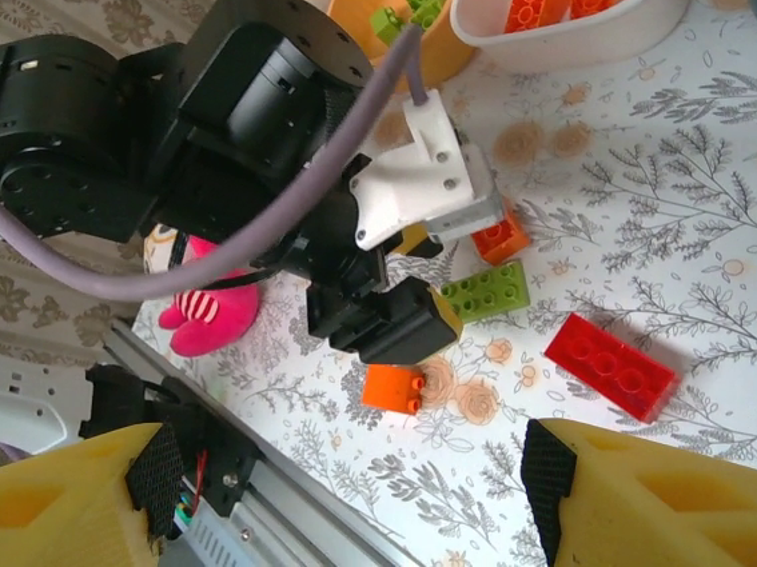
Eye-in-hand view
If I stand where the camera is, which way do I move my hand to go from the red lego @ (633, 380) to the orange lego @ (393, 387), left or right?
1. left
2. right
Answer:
1
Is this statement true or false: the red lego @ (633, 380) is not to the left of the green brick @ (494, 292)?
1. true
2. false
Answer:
1
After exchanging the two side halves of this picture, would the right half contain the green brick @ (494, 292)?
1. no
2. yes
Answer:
1
